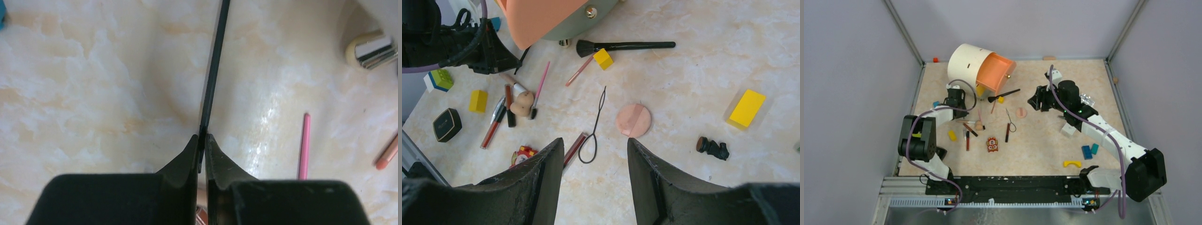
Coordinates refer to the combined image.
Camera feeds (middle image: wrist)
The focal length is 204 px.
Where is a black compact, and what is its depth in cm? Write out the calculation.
Pixel: (447, 124)
Edge pixels: (435, 136), (458, 114)
Apparent size = sqrt((458 - 435)^2 + (136 - 114)^2) = 32 px
Actual size: about 7.5 cm
Depth = focal length * actual size / apparent size = 204 * 7.5 / 32 = 47.8 cm
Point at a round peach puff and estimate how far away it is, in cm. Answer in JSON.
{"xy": [633, 121], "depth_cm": 33.9}
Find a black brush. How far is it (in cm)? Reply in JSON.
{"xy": [622, 46], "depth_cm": 38.3}
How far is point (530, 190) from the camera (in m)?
0.075
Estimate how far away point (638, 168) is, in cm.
10.9
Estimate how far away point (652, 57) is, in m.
0.368
